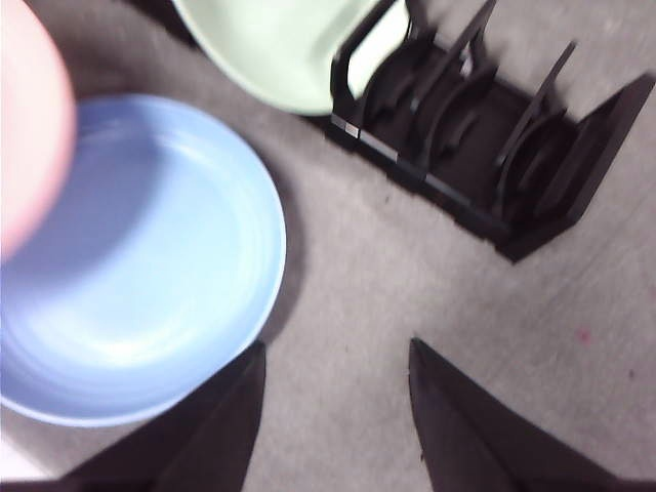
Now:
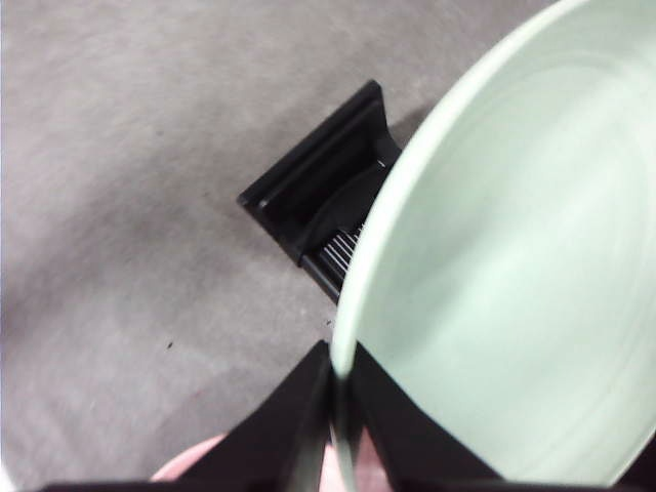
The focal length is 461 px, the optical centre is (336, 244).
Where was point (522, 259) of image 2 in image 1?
out of view
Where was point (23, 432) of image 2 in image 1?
out of view
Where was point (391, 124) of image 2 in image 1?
out of view
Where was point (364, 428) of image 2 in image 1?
on the gripper
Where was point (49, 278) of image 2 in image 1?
out of view
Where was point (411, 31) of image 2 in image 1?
out of view
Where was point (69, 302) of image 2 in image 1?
out of view
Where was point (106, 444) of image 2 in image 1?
out of view
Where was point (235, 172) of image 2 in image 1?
out of view
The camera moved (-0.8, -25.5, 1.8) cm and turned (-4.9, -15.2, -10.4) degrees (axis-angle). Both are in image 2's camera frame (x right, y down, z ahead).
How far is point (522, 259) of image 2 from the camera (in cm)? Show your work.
Same point in image 1: out of view, so can't triangulate
Estimated depth ≈ 15.5 cm
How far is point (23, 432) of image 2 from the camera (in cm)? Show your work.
Same point in image 1: out of view, so can't triangulate
Estimated depth ≈ 34.8 cm
